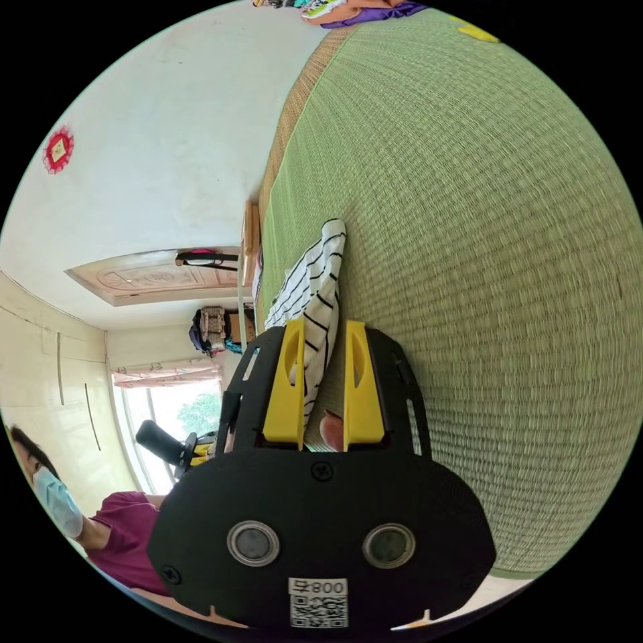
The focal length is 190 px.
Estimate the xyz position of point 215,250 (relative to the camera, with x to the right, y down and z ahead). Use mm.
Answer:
(-909, -628, 1344)

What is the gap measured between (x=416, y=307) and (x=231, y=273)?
2.16 m

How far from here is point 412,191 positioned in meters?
0.12

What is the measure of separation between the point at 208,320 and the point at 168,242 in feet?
4.94

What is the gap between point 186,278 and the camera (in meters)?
1.76

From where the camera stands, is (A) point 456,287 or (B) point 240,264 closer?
(A) point 456,287

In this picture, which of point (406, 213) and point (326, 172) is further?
point (326, 172)

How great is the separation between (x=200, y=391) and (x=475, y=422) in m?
3.95

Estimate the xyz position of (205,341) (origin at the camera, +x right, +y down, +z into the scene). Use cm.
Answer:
(-166.9, 21.4, 232.9)

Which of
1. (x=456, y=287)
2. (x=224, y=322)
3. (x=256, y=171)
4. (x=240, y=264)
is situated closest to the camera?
(x=456, y=287)

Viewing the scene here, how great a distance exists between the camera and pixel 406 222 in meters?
0.13

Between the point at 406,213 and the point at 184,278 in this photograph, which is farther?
the point at 184,278

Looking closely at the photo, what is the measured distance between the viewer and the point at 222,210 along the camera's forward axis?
0.96m

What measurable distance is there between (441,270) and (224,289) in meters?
2.66

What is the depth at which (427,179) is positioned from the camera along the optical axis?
0.347 ft

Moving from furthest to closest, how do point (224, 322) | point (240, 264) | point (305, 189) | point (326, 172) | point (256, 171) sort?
point (224, 322) > point (240, 264) > point (256, 171) > point (305, 189) > point (326, 172)

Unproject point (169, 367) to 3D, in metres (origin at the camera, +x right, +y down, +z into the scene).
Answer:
(-2.786, 0.728, 2.658)

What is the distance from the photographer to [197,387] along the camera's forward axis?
9.730ft

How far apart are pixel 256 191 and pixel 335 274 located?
106.7 centimetres

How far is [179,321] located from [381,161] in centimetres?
374.2

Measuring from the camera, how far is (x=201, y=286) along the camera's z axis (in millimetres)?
2091

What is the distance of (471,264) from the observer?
0.300 ft

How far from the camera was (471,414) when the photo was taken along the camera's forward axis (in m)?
0.09
